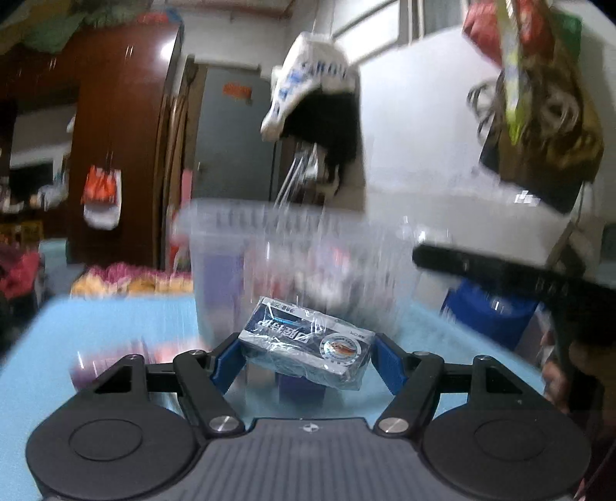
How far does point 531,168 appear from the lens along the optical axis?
0.403m

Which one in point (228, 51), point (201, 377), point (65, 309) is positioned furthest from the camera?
point (228, 51)

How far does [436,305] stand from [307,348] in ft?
3.015

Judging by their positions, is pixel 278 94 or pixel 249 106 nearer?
pixel 278 94

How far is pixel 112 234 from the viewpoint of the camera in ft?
6.249

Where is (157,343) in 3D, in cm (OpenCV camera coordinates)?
(-15.2, 7.0, 25.6)

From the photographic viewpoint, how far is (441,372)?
0.291 feet

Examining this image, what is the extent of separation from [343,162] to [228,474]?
4.817 ft

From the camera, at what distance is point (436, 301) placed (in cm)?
92.9

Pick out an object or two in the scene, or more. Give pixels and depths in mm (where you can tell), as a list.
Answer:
- light blue bench (116,328): 263 mm
- translucent slotted basket (239,247)
- flat rectangular box (306,344): 133 mm

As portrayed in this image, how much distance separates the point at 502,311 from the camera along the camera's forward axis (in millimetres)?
558

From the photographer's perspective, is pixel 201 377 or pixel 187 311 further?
pixel 187 311

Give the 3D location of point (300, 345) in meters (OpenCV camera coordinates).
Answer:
(-0.003, 0.034, 0.132)

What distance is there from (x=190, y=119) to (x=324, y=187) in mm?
1721

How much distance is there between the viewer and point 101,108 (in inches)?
61.08

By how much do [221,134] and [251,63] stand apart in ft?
2.957

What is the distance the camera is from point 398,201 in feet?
3.589

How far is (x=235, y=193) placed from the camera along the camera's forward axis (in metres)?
2.553
